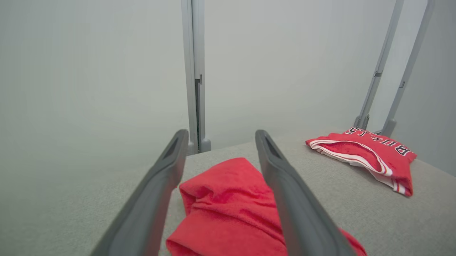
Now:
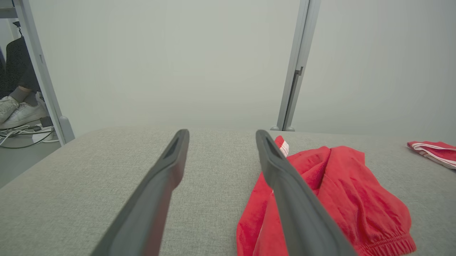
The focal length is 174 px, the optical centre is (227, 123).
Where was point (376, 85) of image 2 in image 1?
[274, 82]
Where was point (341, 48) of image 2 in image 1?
[236, 51]
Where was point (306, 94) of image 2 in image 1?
[212, 102]
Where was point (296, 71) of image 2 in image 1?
[196, 80]
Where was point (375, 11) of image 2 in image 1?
[259, 11]
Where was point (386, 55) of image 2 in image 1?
[277, 54]
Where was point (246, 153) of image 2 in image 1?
hidden
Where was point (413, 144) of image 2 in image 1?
[310, 143]
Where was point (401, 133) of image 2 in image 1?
[302, 121]
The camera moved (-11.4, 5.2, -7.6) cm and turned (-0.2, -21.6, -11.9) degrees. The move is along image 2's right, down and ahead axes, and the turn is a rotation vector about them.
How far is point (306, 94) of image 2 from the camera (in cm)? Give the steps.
In image 1: (212, 102)
Lens distortion: small
Without the rotation = (212, 102) rotated by (0.2, 21.6, 11.9) degrees = (284, 105)
Disparity in x = 284 - 306 = -22 px
Pixels from centre = 284 - 227 = 57 px
Depth = (focal length * move right - pixels from centre * move ahead) / disparity = (174 * (-11.4) - 57 * (-7.6)) / (-22) = (-1983.6 - (-433.2)) / (-22) = -1550.4 / (-22) = 70.5 cm
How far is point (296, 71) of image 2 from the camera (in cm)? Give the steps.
In image 1: (196, 80)
Lens distortion: small
Without the rotation = (196, 80) rotated by (0.2, 21.6, 11.9) degrees = (272, 80)
Disparity in x = 272 - 296 = -24 px
Pixels from centre = 272 - 227 = 45 px
Depth = (focal length * move right - pixels from centre * move ahead) / disparity = (174 * (-11.4) - 45 * (-7.6)) / (-24) = (-1983.6 - (-342)) / (-24) = -1641.6 / (-24) = 68.4 cm
